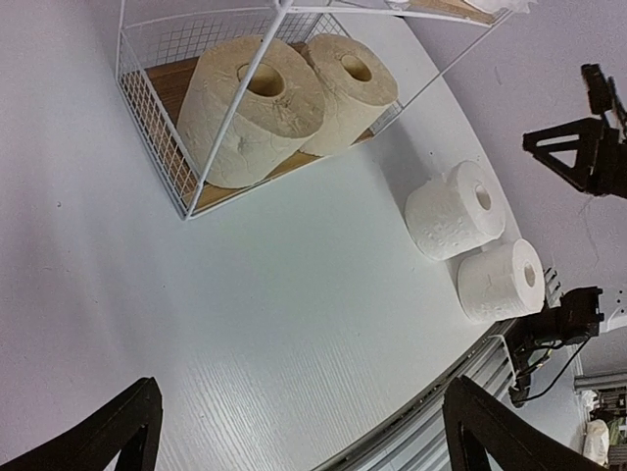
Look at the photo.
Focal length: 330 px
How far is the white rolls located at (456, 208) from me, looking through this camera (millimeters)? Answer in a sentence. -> The white rolls located at (456, 208) is at a depth of 377 mm.
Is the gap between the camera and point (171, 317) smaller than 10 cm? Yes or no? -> no
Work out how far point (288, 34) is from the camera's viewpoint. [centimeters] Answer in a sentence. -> Point (288, 34) appears at a camera distance of 47.9 cm.
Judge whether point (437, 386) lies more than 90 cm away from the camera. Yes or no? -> no
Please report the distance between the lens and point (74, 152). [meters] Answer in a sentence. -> The camera sees point (74, 152) at a depth of 0.277 m.
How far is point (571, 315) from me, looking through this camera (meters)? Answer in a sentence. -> Seen from the camera, point (571, 315) lies at a depth of 0.408 m.
